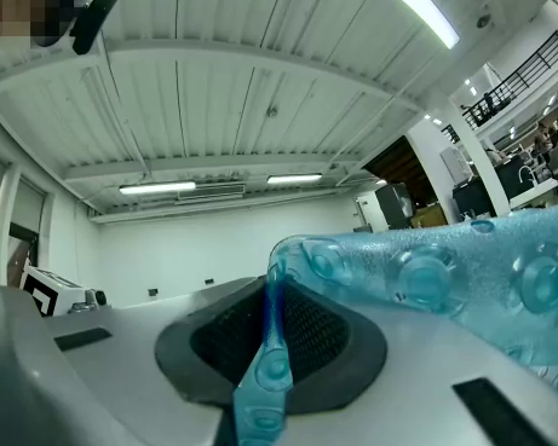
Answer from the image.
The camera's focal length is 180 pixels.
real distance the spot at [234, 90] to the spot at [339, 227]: 4.13 m
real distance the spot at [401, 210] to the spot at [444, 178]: 1.06 m
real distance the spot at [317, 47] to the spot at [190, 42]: 1.13 m
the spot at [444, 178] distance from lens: 2.65 m
